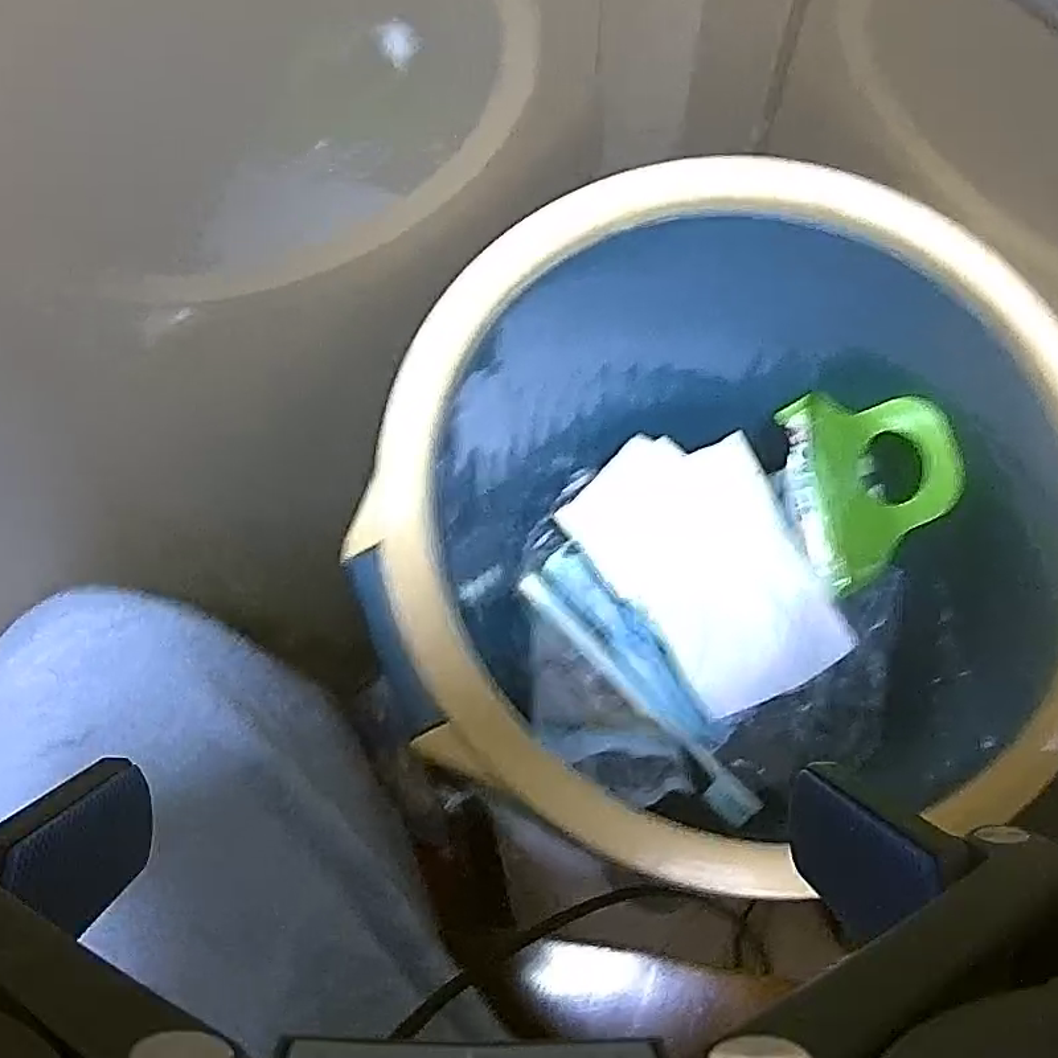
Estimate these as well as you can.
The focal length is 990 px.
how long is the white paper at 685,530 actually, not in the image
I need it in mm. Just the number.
161
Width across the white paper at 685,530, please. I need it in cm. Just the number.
8.9
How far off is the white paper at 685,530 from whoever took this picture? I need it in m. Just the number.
0.517
